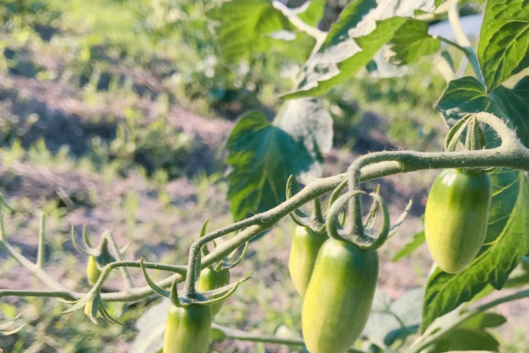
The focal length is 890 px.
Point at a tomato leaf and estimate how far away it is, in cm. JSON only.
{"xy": [492, 252], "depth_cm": 38.0}
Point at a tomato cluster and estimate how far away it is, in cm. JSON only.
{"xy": [340, 268], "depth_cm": 28.3}
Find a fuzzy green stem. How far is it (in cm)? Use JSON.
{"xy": [297, 344], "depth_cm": 44.0}
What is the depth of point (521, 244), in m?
0.381
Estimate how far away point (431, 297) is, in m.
0.378
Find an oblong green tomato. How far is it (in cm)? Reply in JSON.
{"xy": [339, 298], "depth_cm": 28.5}
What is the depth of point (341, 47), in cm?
37.6
